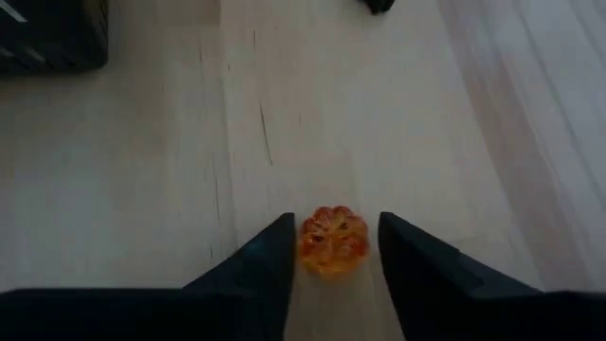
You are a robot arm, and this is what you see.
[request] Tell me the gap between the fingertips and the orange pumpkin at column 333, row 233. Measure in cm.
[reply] 1.2 centimetres
